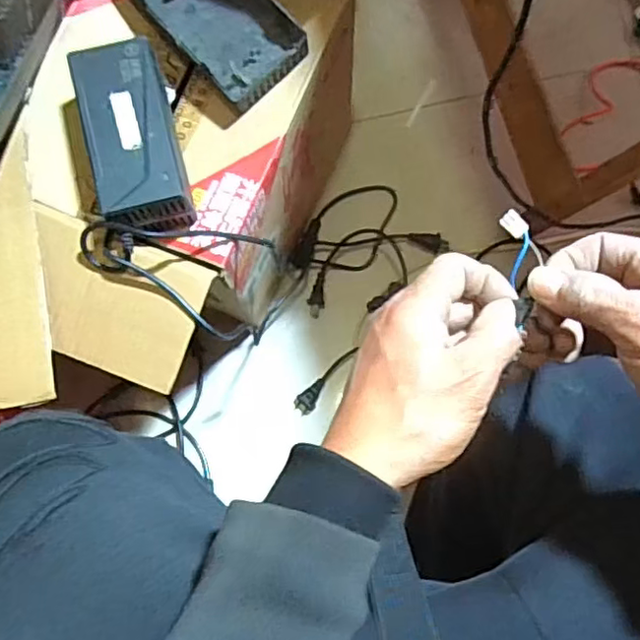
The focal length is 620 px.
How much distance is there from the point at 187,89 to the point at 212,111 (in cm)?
3.4

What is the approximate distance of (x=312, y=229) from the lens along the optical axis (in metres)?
0.84

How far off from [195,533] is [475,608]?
169mm

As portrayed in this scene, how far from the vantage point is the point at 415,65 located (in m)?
0.94

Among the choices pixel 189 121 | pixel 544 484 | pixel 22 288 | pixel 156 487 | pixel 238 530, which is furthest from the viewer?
pixel 189 121

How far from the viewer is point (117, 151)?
52.2 centimetres

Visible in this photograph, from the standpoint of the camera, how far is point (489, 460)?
19.37 inches

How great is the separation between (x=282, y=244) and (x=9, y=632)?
0.51 meters

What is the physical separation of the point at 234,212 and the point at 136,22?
0.724 feet

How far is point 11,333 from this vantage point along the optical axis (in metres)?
0.54

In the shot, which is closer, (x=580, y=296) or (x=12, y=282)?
(x=580, y=296)

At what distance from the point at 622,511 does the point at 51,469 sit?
0.35m

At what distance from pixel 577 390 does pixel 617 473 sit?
69 millimetres

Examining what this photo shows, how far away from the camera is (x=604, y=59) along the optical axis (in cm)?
86.3

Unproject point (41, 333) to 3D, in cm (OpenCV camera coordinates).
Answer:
(-23.4, 1.2, 53.5)

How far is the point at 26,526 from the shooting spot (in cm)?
30.7

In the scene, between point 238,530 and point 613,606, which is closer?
point 238,530

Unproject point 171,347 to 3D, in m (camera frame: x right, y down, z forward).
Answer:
(-0.130, 0.025, 0.556)

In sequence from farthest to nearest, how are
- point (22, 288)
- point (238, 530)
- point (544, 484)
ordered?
point (22, 288) → point (544, 484) → point (238, 530)

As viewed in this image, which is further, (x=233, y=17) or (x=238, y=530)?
(x=233, y=17)

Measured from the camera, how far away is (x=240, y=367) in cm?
81.6

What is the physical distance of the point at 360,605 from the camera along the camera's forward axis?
0.955 feet

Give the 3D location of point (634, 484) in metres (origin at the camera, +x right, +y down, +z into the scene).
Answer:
(0.211, 0.110, 0.403)
